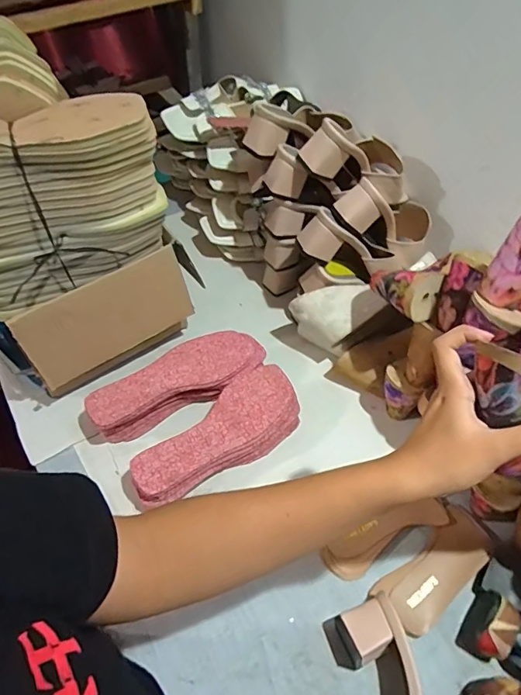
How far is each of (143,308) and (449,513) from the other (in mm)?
490

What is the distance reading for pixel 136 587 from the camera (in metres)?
0.319

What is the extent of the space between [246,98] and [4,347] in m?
0.620

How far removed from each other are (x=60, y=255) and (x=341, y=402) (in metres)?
0.432

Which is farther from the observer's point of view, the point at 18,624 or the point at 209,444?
the point at 209,444

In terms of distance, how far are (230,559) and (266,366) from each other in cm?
36.0

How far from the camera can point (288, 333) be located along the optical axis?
791 mm

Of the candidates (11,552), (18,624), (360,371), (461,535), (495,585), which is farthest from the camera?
(360,371)

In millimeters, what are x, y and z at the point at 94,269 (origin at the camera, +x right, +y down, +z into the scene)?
(-215, -101, 599)

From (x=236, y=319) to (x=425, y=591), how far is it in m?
0.477

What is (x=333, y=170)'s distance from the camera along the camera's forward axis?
63.7 centimetres

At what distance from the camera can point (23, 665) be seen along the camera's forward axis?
7.95 inches

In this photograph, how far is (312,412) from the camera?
0.684 meters

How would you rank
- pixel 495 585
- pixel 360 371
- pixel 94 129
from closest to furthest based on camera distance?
1. pixel 94 129
2. pixel 495 585
3. pixel 360 371

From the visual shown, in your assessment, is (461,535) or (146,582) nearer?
(146,582)

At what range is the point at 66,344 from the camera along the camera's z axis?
2.003ft

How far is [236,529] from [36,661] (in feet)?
0.492

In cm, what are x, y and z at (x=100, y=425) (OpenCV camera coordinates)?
(-20.7, 10.1, 60.1)

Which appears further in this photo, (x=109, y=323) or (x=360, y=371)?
(x=360, y=371)

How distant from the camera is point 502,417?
1.049 ft

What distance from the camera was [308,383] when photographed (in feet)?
2.329

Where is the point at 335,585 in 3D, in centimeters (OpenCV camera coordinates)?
(8.9, 28.2, 55.2)

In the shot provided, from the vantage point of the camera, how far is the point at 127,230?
22.92 inches
